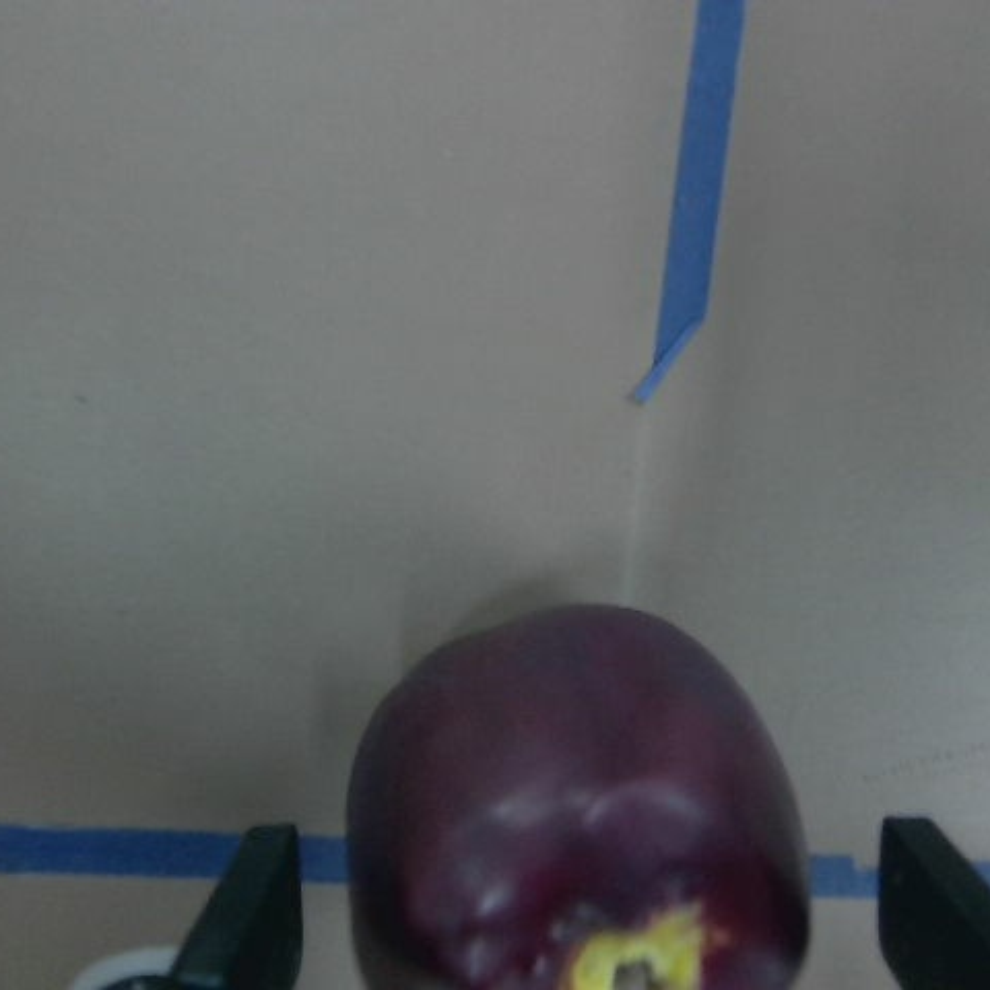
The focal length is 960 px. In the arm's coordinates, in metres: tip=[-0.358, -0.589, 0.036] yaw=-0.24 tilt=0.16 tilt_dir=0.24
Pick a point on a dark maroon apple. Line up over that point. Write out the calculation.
Dark maroon apple: at (574, 819)
Spot straight below the gripper: (582, 841)
Gap right in the picture ≈ -0.005 m
Gap up in the picture ≈ 0.010 m
Picture right, in the arm's axes = (cos(yaw), sin(yaw)) = (cos(-0.24), sin(-0.24)) = (0.971, -0.238)
Picture up, in the arm's axes = (-sin(yaw), cos(yaw)) = (0.238, 0.971)
Move = gap right × picture right + gap up × picture up = -0.005 × (0.971, -0.238) + 0.010 × (0.238, 0.971) = (-0.002, 0.011) m
New position = tip + move = (-0.358, -0.589) + (-0.002, 0.011) = (-0.360, -0.578) m
Distance to move = √((-0.002)² + 0.011²) = 0.011 m
Lined up before the move (within 0.02 m)? 0.011 < 0.02, so yes
